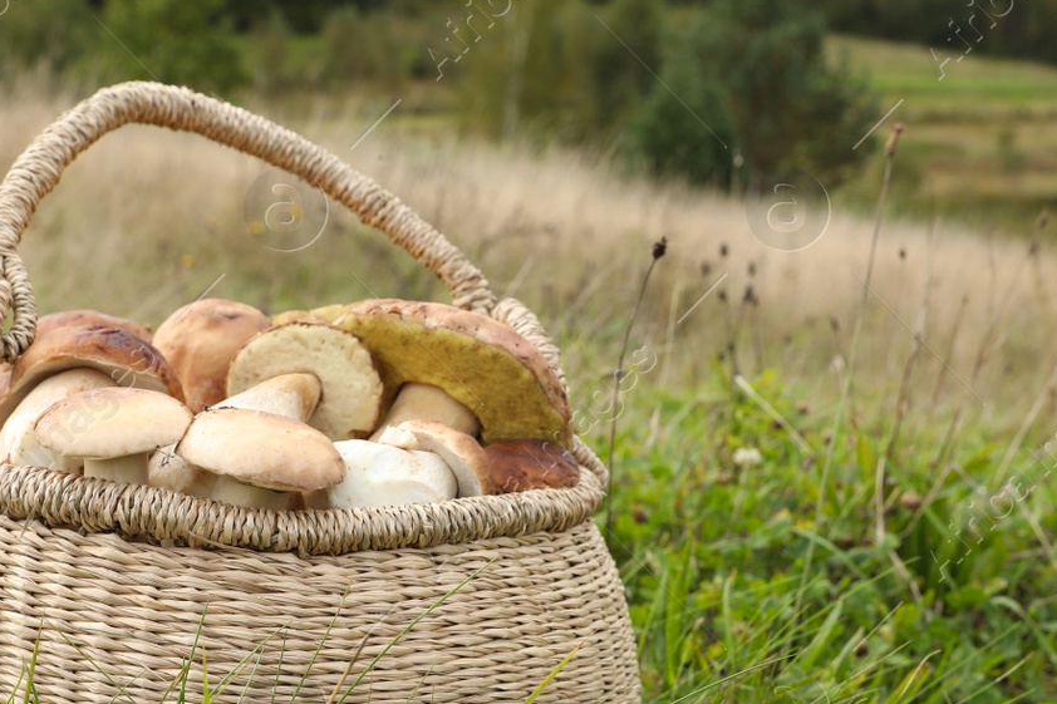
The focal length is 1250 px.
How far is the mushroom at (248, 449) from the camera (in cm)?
132.2
